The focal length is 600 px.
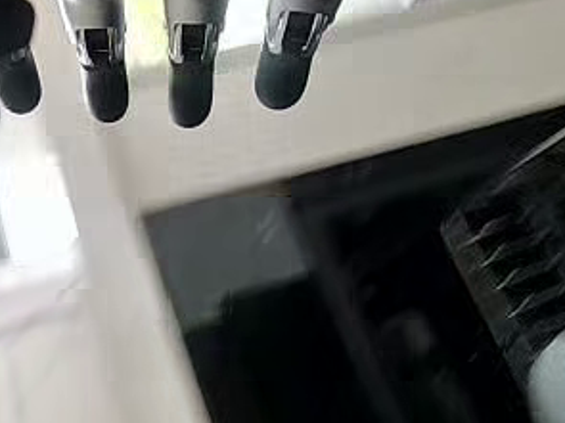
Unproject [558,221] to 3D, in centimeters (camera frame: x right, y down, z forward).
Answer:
(17.5, 0.6, 45.3)

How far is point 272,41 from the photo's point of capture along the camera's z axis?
0.509 feet

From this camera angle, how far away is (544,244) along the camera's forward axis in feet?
1.473

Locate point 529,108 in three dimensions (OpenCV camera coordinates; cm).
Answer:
(16.9, -7.4, 48.2)

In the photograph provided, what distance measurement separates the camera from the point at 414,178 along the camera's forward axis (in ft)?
1.444

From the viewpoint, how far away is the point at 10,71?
0.165m

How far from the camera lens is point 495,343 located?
42.6cm

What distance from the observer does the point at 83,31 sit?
15.3 cm

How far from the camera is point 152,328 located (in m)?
0.322

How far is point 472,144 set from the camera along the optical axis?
459 mm

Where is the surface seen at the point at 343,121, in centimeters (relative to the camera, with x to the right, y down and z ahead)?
(4.1, -6.4, 44.9)

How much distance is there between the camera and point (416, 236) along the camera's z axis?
0.430 meters
